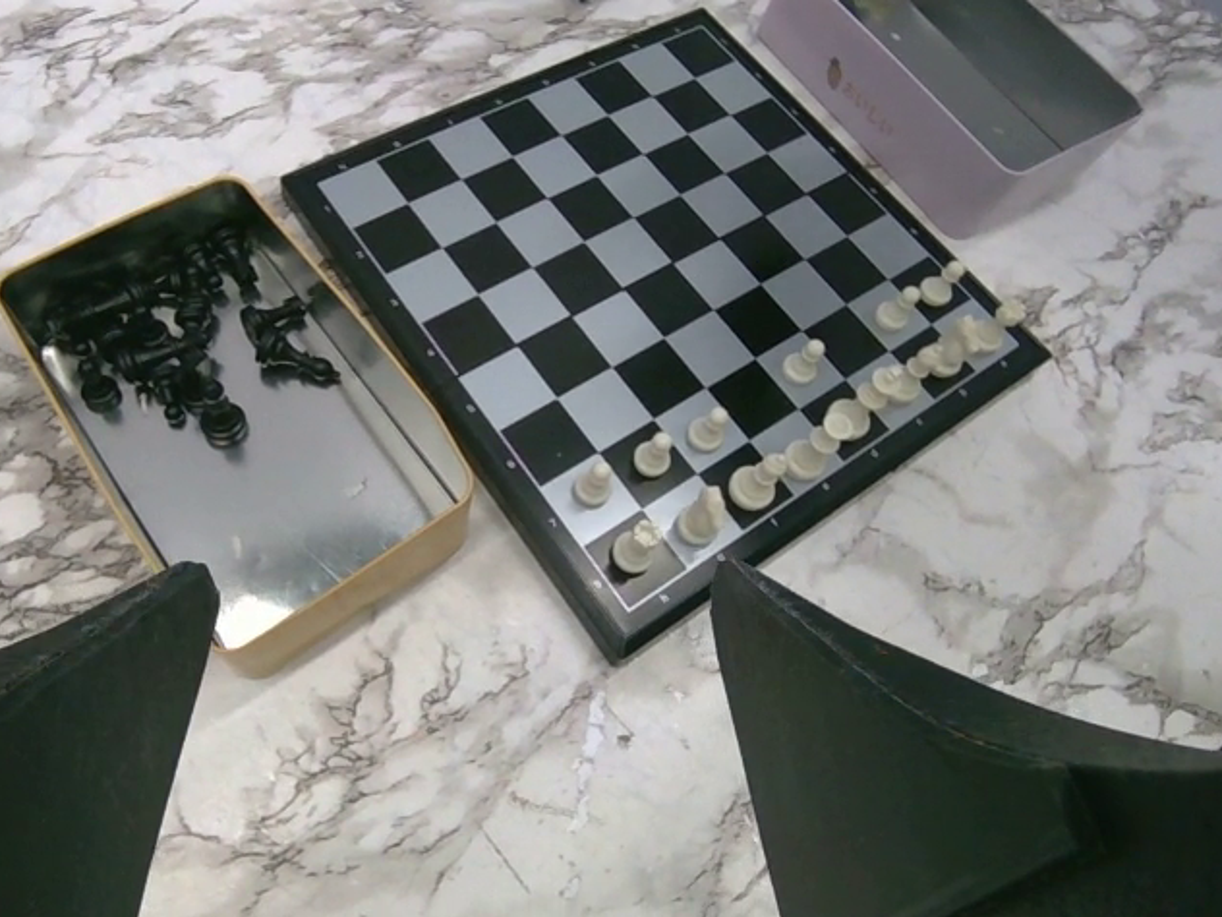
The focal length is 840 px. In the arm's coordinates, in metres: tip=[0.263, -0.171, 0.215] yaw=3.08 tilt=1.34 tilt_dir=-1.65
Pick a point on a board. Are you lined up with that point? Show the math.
Board: pixel (604, 236)
Spot straight below the gripper: (428, 754)
Error right in the picture ≈ 0.079 m
Error up in the picture ≈ 0.244 m
Picture right, in the arm's axes = (cos(yaw), sin(yaw)) = (cos(3.08), sin(3.08)) = (-0.998, 0.062)
Picture up, in the arm's axes = (-sin(yaw), cos(yaw)) = (-0.062, -0.998)
Move = error right × picture right + error up × picture up = 0.079 × (-0.998, 0.062) + 0.244 × (-0.062, -0.998) = (-0.094, -0.239) m
Goal = tip + move = (0.263, -0.171) + (-0.094, -0.239) = (0.169, -0.410) m
Length of the move = √((-0.094)² + (-0.239)²) = 0.257 m
Lined up (within 0.02 m)? 0.257 ≥ 0.02, so no
